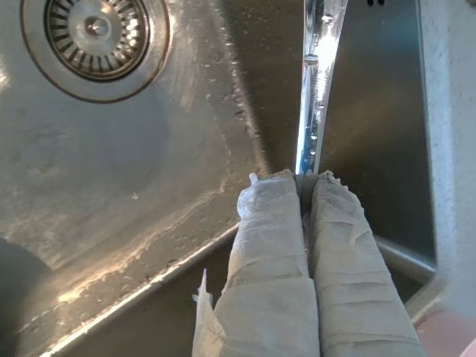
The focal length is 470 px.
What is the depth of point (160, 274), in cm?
46.5
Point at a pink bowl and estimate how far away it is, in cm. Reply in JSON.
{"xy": [466, 346], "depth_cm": 34.8}
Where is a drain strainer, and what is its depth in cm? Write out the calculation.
Location: (92, 4)
Opposite edges: (23, 28), (168, 28)
Apparent span = 168 - 23 = 145 px
True span: about 11.5 cm
Depth = focal length * true span / apparent span = 470 * 11.5 / 145 = 37.3 cm
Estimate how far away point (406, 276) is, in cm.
41.2
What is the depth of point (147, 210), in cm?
43.9
